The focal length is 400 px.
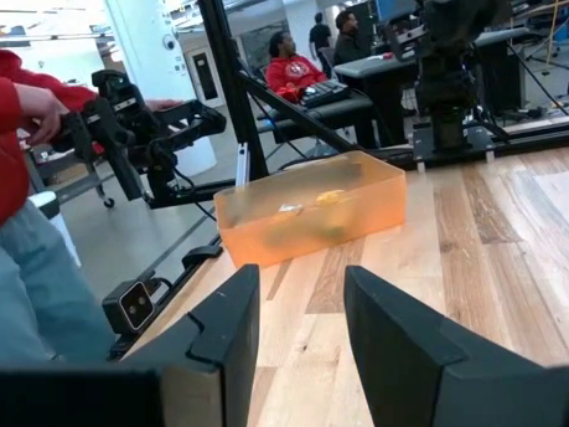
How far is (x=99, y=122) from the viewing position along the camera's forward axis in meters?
0.666

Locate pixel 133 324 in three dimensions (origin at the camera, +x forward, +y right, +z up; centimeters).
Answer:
(44.1, -16.9, -12.4)

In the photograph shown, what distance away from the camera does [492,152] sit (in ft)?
2.234

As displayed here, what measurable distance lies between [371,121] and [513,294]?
0.931 metres

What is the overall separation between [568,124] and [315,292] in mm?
582

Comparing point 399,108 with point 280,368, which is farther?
point 399,108

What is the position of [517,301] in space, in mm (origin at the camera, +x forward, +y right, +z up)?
(358, 201, -76)

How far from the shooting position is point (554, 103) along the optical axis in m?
3.393

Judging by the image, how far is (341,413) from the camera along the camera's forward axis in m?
0.293

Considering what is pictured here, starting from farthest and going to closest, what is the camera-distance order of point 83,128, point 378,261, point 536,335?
point 83,128, point 378,261, point 536,335

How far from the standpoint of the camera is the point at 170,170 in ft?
2.955

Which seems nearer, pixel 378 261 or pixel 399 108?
pixel 378 261

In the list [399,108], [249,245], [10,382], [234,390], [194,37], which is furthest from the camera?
[194,37]

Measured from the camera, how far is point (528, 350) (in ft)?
1.006

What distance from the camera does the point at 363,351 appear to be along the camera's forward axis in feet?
0.295

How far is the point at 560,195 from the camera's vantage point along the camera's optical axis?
0.510 metres

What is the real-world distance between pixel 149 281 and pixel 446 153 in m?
0.524

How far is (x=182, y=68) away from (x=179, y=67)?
0.044m

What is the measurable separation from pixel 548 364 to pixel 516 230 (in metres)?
0.205

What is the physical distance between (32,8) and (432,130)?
527.6 centimetres

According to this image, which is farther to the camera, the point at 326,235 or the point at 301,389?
the point at 326,235

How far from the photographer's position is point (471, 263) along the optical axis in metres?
0.423

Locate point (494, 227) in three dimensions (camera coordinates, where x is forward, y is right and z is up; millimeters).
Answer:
(480, 243, -17)
